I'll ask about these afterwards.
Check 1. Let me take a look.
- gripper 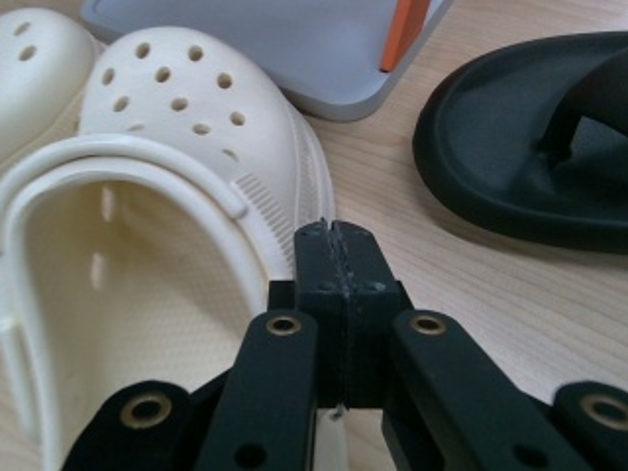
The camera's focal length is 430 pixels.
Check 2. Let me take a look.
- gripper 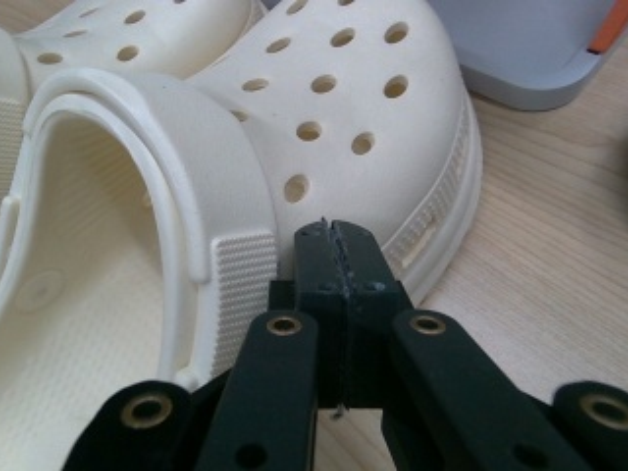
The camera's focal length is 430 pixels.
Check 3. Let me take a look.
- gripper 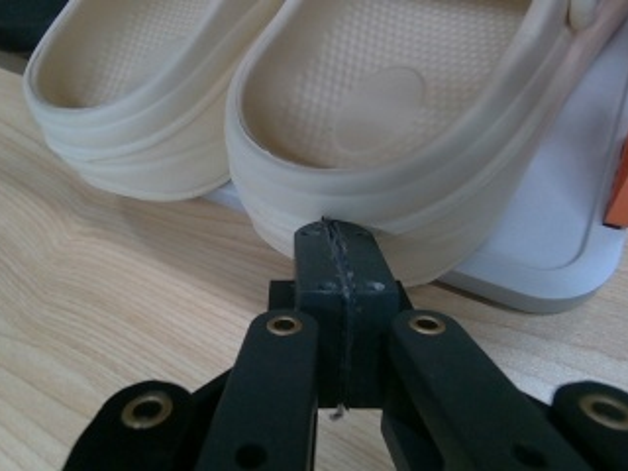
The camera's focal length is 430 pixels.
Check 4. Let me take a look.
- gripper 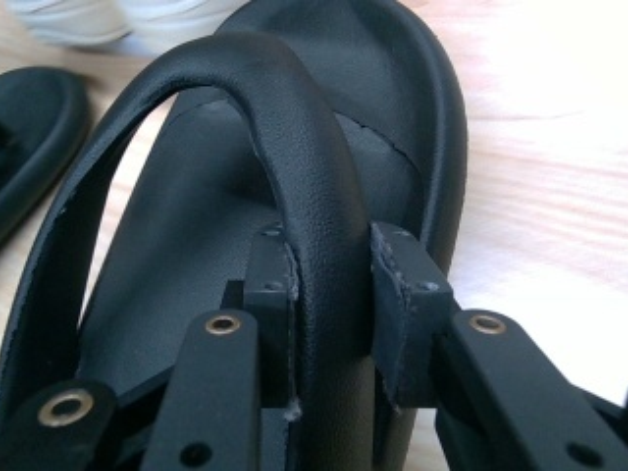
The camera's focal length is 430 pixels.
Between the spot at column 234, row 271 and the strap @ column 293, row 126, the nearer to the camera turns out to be the strap @ column 293, row 126.
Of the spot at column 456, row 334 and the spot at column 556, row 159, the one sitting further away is the spot at column 556, row 159.
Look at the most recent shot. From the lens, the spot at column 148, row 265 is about 172 millimeters away.
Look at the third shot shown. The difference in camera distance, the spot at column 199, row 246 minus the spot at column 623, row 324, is 44 millimeters.
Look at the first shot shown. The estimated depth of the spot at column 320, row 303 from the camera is 78 millimeters.
